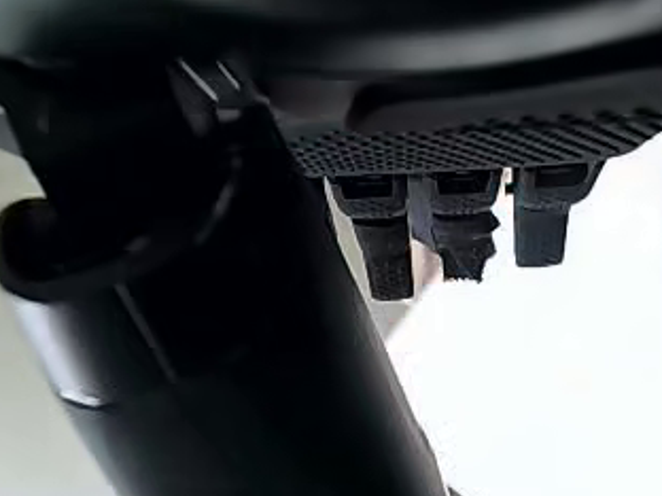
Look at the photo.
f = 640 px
The range from the camera to the point at 586,155 is 4 inches.
Along the camera's viewing axis, the point at 321,179 is 4 inches out.
In camera coordinates, the point at 491,164 has a depth of 4 inches.
